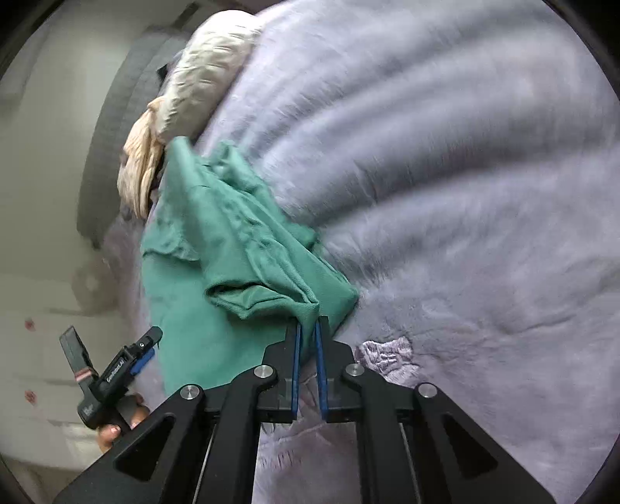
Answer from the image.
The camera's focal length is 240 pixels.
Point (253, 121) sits 0.236 m from the camera.
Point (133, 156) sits 0.604 m from the camera.
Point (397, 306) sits 0.113 m from the camera.
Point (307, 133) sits 0.173 m from the camera.
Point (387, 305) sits 0.118 m from the camera.
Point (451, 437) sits 0.046 m from the camera.
